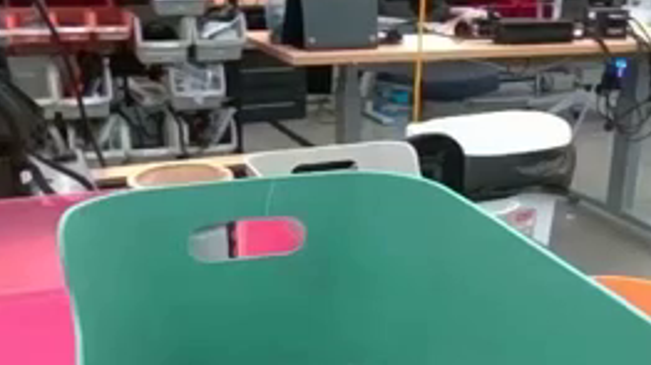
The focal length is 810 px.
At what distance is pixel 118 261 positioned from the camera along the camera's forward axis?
0.392m

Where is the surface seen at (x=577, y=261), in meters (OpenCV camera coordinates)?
(0.916, 0.290, 2.866)

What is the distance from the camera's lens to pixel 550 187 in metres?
2.178

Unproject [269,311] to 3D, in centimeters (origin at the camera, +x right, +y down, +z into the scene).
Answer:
(-3.0, 7.1, 43.2)

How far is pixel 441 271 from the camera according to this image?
39.3cm

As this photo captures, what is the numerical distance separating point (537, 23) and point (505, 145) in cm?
84.7

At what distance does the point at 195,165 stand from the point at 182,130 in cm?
202.0

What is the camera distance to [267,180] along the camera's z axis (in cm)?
41.8

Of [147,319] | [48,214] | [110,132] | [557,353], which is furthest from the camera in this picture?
[110,132]

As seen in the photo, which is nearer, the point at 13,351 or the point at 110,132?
the point at 13,351

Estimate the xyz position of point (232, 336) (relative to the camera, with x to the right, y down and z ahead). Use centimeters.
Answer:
(-5.0, 8.3, 42.8)

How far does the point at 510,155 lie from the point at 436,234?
1.738m

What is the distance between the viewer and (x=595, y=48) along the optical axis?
2671 mm

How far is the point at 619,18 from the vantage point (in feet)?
9.479

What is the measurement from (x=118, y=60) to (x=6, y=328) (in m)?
2.165

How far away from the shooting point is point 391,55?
242.7cm

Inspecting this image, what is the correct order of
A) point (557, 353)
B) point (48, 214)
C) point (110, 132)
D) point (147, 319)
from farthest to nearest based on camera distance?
point (110, 132), point (48, 214), point (147, 319), point (557, 353)

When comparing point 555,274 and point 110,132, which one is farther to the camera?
point 110,132

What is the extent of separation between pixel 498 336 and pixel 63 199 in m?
0.358

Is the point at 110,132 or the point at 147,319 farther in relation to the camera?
the point at 110,132

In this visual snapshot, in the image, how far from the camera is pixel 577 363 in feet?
0.934

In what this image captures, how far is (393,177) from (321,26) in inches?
81.38

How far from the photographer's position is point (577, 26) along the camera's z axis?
2820 millimetres
